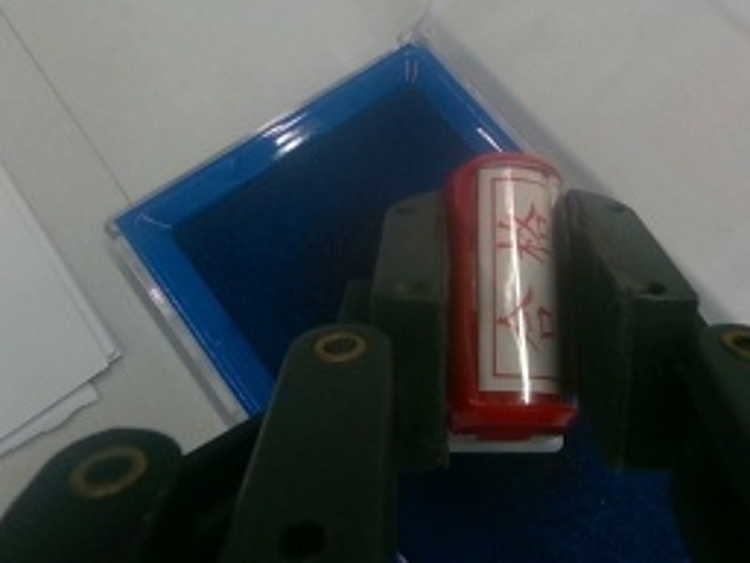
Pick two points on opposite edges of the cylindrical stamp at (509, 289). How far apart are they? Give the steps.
True span ≈ 4.3 cm
Opposite edges: (508, 153), (512, 438)
Span in the image = √((512 - 508)² + (438 - 153)²) = 285 px
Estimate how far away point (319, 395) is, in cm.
6.3
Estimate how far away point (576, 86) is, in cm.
18.2
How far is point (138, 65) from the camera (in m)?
0.168
